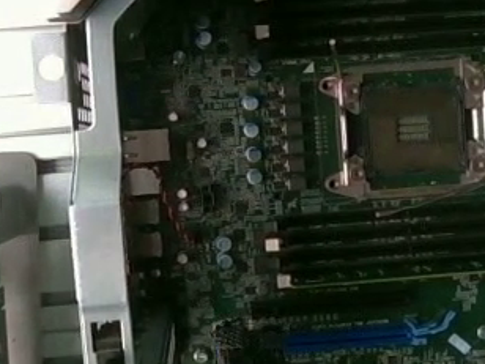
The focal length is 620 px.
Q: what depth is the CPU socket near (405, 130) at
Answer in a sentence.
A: I'd estimate 13.9 inches.
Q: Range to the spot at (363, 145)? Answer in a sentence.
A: It's 13.9 inches away.
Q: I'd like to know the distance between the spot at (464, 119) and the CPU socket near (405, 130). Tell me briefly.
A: 1.4 inches
